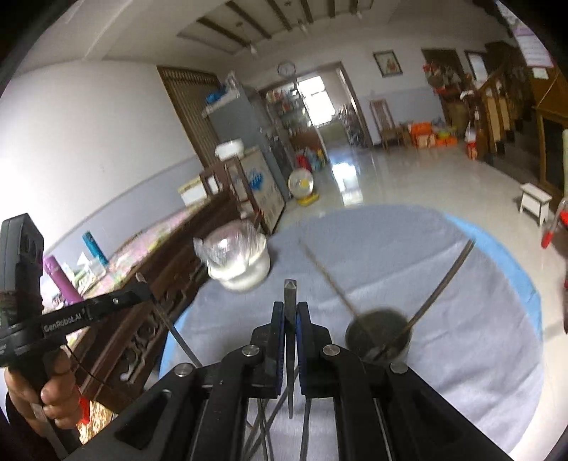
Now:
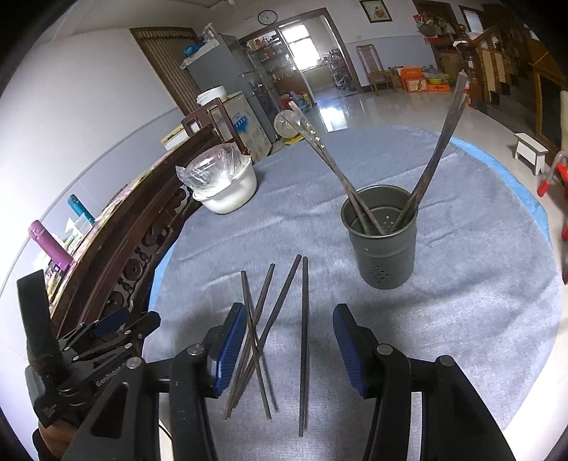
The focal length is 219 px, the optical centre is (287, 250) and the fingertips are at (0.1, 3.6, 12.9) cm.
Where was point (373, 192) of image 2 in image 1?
[375, 317]
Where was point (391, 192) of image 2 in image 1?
[391, 318]
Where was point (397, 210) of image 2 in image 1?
[395, 333]
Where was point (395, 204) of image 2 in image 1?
[394, 327]
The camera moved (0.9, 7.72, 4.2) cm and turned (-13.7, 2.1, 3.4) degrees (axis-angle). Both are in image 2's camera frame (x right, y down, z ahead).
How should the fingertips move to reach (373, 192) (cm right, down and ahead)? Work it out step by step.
Same point in image 1: (375, 317)
Lens distortion: too large to triangulate
Depth by eye ≈ 23.0 cm
Right of the camera ≈ 9.9 cm
Down from the camera ≈ -6.6 cm
Offset = (right, down, depth) - fingertips = (9.9, -6.6, 23.0) - (0.1, 3.6, 12.9) = (9.8, -10.2, 10.1) cm
Would closing now pinch that exact spot? no
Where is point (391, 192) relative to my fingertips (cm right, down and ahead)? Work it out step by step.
Same point in image 1: (391, 318)
Lens distortion: too large to triangulate
Depth by eye ≈ 21.9 cm
Right of the camera ≈ 11.6 cm
Down from the camera ≈ -6.5 cm
Offset = (right, down, depth) - fingertips = (11.6, -6.5, 21.9) - (0.1, 3.6, 12.9) = (11.5, -10.1, 9.0) cm
Would closing now pinch that exact spot? no
